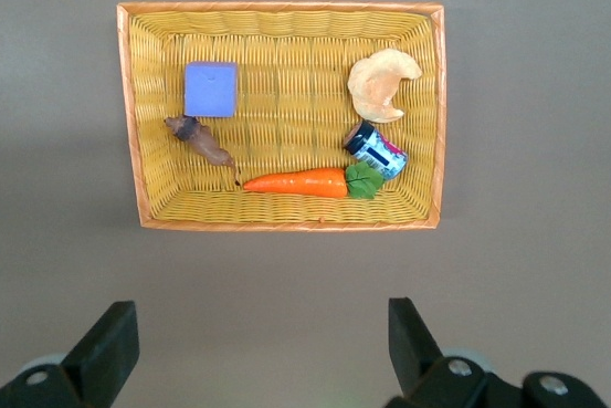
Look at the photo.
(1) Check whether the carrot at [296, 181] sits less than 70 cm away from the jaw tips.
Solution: yes
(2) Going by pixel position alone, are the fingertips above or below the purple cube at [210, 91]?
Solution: below
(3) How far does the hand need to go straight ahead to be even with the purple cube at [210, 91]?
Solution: 37.3 cm
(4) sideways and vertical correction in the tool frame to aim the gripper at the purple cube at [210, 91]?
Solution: 8.7 cm to the left and 8.9 cm up
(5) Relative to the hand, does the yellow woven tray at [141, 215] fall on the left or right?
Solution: left
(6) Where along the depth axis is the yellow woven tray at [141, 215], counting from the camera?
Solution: 54.4 cm
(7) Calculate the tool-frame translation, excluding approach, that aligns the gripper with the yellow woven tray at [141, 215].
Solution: 17.9 cm to the left and 6.7 cm down
